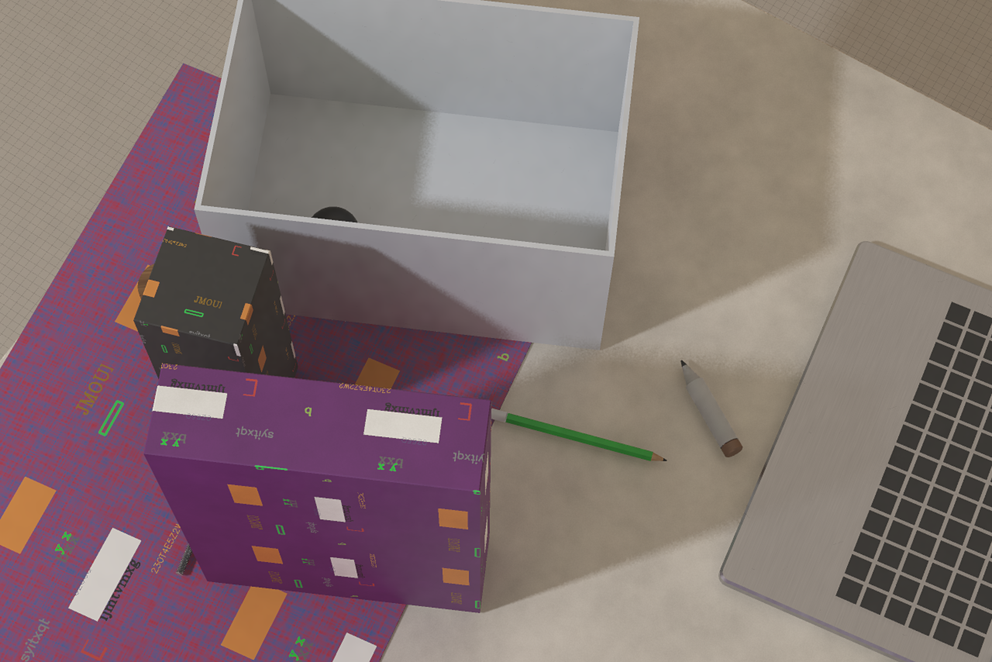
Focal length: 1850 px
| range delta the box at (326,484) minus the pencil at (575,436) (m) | -0.29 |
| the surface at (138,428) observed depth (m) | 1.43 |
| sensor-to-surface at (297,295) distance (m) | 1.43 |
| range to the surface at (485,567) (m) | 1.38 |
